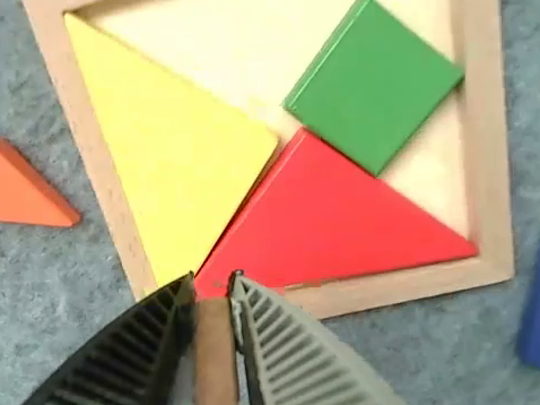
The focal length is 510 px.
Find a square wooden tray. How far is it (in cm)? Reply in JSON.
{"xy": [484, 114], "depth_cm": 14.2}
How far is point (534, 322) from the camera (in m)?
0.17
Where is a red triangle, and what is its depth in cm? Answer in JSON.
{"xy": [331, 221], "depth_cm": 15.5}
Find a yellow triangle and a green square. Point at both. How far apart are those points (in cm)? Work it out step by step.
Yellow triangle: at (170, 157), depth ≈ 14.8 cm
Green square: at (375, 83), depth ≈ 13.9 cm
Difference across the image ≈ 6.0 cm
Depth difference = 14.8 - 13.9 = 0.9 cm
Distance = √(difference across the image² + depth difference²) = √(6.0² + 0.9²) = 6.1 cm
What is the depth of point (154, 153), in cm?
14.8
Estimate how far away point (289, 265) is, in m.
0.16
